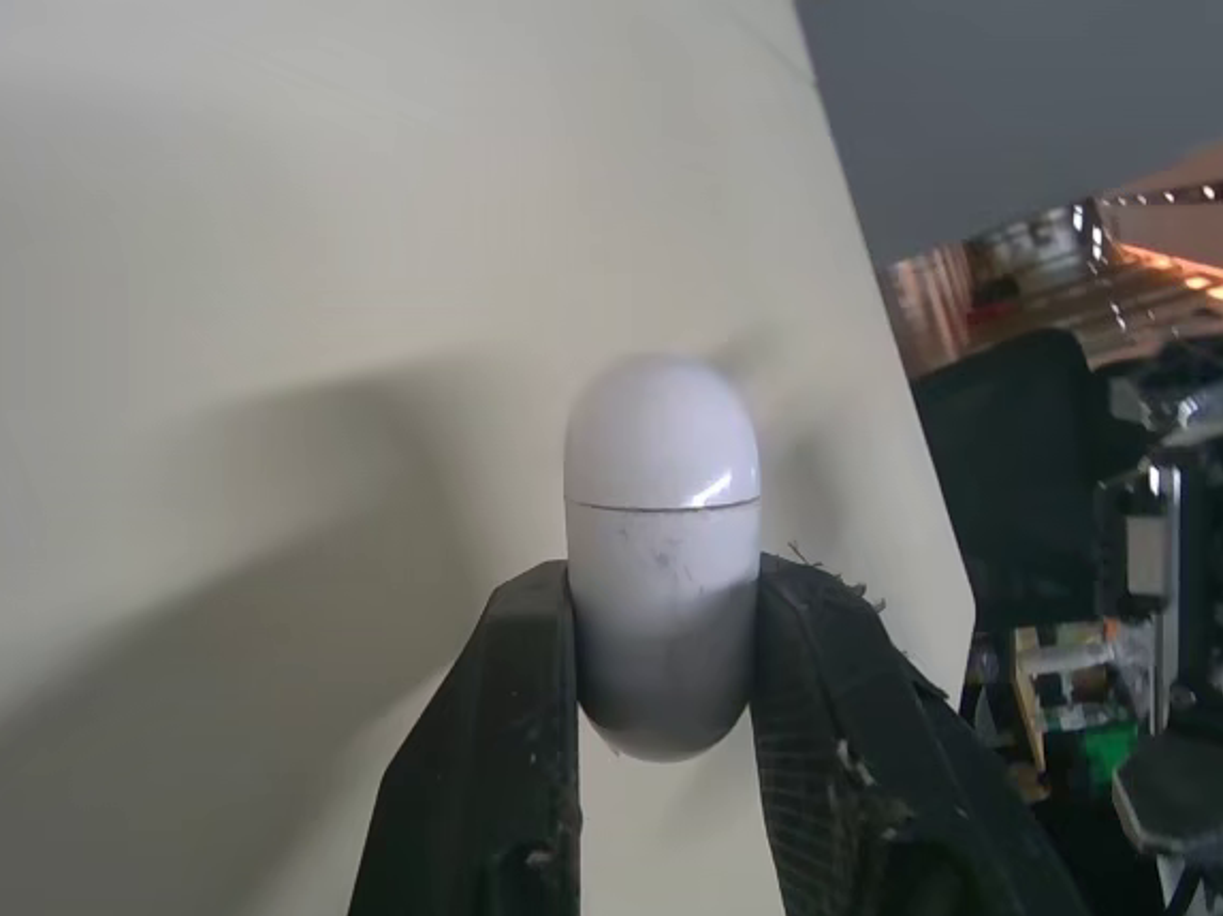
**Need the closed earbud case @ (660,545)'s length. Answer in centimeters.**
Around 4 cm long.

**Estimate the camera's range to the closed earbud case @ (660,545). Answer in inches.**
3 in or so.

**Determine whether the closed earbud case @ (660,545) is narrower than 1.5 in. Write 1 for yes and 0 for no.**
1

